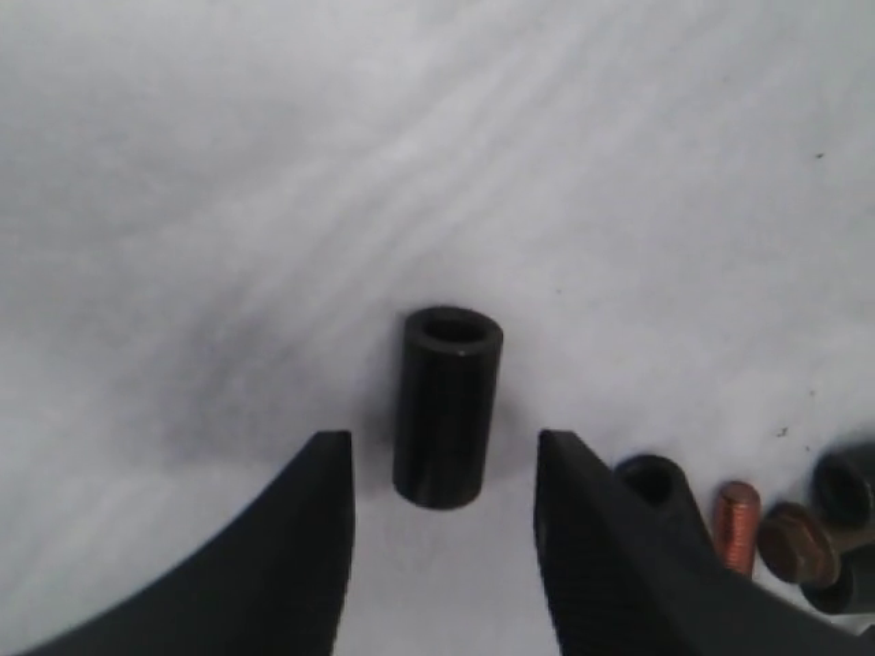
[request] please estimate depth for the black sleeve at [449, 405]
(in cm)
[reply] 11.3 centimeters
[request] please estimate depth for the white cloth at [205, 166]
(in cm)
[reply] 10.3 centimeters
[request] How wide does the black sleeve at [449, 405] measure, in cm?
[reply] 1.7 centimeters
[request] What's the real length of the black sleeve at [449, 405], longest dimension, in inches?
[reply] 1.4 inches
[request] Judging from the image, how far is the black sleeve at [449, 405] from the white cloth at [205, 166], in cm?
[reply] 5.4 centimeters
